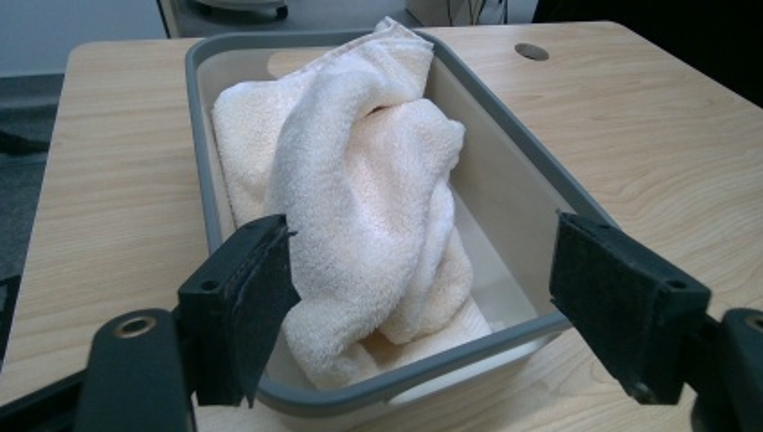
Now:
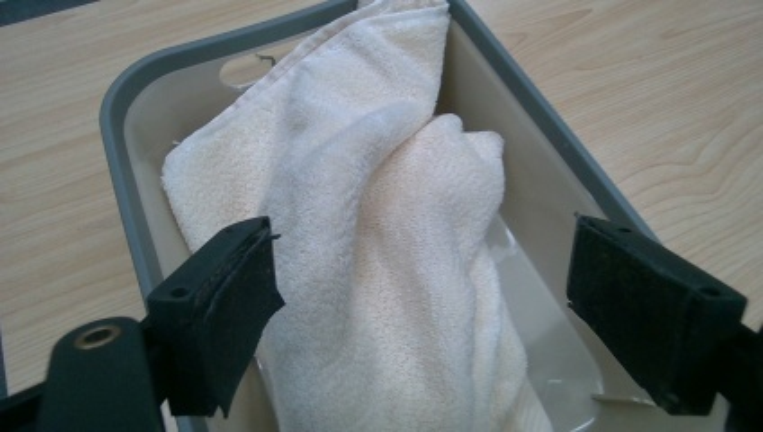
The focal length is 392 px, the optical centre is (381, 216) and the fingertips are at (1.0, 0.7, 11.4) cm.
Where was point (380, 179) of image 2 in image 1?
[372, 122]
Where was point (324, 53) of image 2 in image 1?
[344, 58]
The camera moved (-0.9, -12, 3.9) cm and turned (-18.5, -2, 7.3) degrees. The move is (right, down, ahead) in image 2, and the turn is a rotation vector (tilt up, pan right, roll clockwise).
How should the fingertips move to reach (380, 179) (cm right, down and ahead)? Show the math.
Same point in image 1: (372, 122)
Lens distortion: small
With the camera's turn undone = (372, 122) rotated by (18.5, 2, -7.3) degrees = (363, -27)
Shift in y = -27 - 179 = -206 px
Pixels from centre = -27 - 216 = -243 px
Depth = (focal length × move down - pixels from centre × move ahead) / shift = (392 × (-12) - (-243) × 3.9) / (-206) = (-4704 - (-947.7)) / (-206) = -3756.3 / (-206) = 18.2 cm
Right of the camera = (x - centre x) × depth / focal length = (380 - 381) × 18.2 / 392 = 0.0 cm
Down from the camera = (y - centre y) × depth / focal length = (179 - 216) × 18.2 / 392 = -1.7 cm
Offset = (right, down, depth) - fingertips = (0.0, -1.7, 18.2) - (1.0, 0.7, 11.4) = (-1.0, -2.4, 6.8) cm
Between the fingers? no
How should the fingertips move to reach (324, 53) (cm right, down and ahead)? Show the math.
Same point in image 1: (344, 58)
Lens distortion: small
With the camera's turn undone = (344, 58) rotated by (18.5, 2, -7.3) degrees = (318, -110)
Shift in y = -110 - 53 = -163 px
Pixels from centre = -110 - 216 = -326 px
Depth = (focal length × move down - pixels from centre × move ahead) / shift = (392 × (-12) - (-326) × 3.9) / (-163) = (-4704 - (-1271.4)) / (-163) = -3432.6 / (-163) = 21.1 cm
Right of the camera = (x - centre x) × depth / focal length = (324 - 381) × 21.1 / 392 = -3.1 cm
Down from the camera = (y - centre y) × depth / focal length = (53 - 216) × 21.1 / 392 = -8.8 cm
Offset = (right, down, depth) - fingertips = (-3.1, -8.8, 21.1) - (1.0, 0.7, 11.4) = (-4.1, -9.5, 9.7) cm
Between the fingers? no
